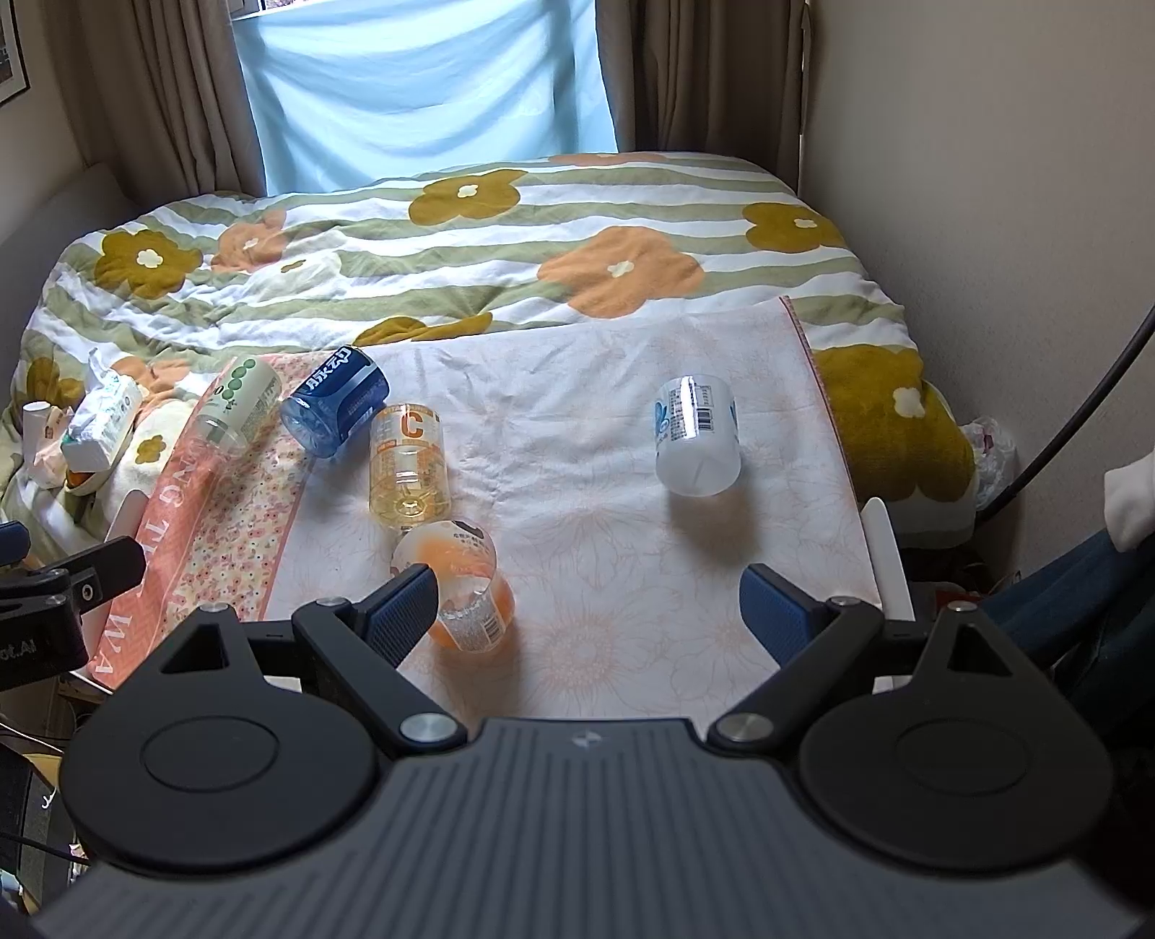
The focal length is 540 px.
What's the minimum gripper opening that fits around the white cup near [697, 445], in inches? approx. 2.3in
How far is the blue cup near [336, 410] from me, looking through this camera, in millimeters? approx. 407mm
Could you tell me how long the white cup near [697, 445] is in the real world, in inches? approx. 3.5in
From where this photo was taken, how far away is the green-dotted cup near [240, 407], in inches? approx. 16.4in
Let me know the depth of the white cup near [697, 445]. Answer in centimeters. approx. 35.3cm
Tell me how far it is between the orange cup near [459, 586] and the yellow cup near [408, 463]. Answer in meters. approx. 0.116m
